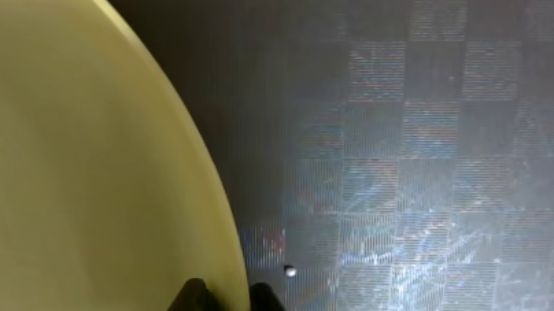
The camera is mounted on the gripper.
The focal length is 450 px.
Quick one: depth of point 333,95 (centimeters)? Approx. 9.5 centimeters
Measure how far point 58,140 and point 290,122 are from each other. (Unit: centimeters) Approx. 4.9 centimeters
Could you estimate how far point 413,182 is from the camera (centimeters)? Approx. 10.2 centimeters
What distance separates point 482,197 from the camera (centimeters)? Approx. 10.5 centimeters
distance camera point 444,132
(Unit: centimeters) Approx. 10.0 centimeters
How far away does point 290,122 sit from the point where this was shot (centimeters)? Approx. 9.5 centimeters
